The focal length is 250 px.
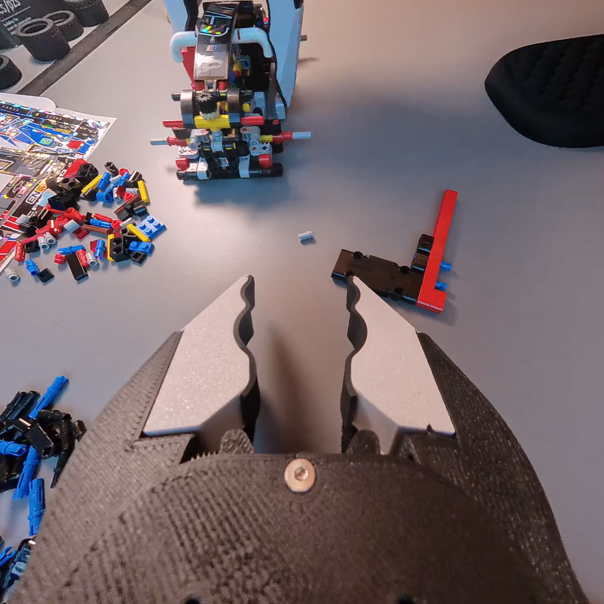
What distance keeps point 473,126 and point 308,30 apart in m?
0.239

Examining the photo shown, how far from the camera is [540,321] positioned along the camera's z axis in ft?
0.518

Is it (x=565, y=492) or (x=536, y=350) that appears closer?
(x=565, y=492)

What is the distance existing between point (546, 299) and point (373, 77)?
0.875 ft

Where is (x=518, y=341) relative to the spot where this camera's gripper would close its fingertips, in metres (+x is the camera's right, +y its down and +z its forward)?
(0.132, 0.038, 0.001)

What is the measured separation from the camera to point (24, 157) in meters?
0.230

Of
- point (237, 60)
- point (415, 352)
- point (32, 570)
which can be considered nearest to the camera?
point (32, 570)

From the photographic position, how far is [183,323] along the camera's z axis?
6.56 inches

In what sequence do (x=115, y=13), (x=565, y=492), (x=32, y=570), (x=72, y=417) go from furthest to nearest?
(x=115, y=13)
(x=72, y=417)
(x=565, y=492)
(x=32, y=570)

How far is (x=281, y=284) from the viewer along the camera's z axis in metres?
0.176

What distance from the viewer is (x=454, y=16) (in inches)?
12.06

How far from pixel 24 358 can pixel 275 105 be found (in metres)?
0.269

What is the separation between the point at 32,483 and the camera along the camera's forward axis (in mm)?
130

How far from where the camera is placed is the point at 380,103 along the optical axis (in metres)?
0.249

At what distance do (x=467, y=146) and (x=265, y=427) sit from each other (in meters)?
0.274

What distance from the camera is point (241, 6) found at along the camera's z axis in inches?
7.77

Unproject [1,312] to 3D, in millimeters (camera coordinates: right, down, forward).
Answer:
(-206, 7, 174)

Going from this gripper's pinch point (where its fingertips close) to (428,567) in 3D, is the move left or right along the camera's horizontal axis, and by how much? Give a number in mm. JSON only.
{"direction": "right", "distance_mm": 20}

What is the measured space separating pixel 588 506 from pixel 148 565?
0.190 metres

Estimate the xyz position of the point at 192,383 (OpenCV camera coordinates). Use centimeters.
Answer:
(-3.2, 2.3, 7.3)

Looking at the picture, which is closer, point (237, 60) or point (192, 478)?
point (192, 478)

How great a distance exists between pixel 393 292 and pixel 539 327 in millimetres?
91

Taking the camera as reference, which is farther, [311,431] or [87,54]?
[87,54]

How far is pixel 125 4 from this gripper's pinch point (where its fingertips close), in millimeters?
512

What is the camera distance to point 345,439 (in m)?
0.135

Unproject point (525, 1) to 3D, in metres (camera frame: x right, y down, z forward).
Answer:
(0.277, -0.372, 0.313)

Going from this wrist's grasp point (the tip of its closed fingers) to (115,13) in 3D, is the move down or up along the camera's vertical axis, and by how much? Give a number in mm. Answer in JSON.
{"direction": "up", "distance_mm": 377}
